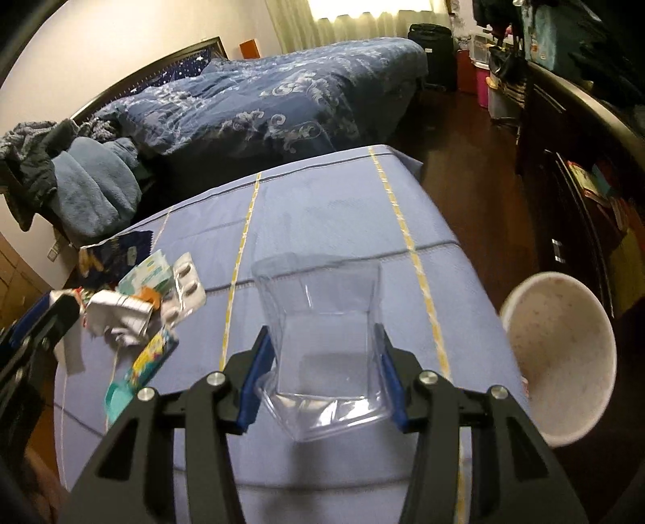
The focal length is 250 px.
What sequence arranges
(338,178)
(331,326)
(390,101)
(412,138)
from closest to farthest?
(331,326) < (338,178) < (390,101) < (412,138)

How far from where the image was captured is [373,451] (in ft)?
0.382

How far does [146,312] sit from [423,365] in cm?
23.4

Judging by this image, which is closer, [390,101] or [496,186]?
[390,101]

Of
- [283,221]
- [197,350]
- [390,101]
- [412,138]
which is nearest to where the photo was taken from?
[197,350]

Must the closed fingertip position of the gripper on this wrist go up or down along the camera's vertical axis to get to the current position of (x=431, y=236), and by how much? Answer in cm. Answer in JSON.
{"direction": "up", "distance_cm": 6.3}

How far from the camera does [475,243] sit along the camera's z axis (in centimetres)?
77.2

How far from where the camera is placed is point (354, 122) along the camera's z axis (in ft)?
1.627

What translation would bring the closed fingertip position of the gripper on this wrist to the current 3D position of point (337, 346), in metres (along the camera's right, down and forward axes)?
(0.006, 0.007, 0.005)

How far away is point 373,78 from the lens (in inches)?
21.23

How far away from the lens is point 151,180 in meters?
0.650

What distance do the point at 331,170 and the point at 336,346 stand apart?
0.227 m

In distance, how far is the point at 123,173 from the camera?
525 mm

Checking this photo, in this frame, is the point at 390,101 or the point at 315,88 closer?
the point at 315,88

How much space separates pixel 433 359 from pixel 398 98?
1.221 m

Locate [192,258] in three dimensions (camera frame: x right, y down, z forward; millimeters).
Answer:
(-146, -10, 249)

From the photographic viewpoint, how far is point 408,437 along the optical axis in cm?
11.7

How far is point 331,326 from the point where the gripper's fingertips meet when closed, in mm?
14

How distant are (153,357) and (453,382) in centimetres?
23.8

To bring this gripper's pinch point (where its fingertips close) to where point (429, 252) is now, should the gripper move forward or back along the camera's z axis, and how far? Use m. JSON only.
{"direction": "forward", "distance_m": 0.062}

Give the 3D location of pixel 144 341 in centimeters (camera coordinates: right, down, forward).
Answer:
(-16.8, 6.9, 18.2)

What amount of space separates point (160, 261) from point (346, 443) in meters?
0.246

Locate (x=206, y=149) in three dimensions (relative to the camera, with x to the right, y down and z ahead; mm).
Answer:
(-276, -278, 490)

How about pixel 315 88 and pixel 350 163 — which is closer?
pixel 350 163

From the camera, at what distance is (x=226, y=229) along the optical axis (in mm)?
265

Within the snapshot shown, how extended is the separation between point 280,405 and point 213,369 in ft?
0.259

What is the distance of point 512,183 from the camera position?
0.910 m
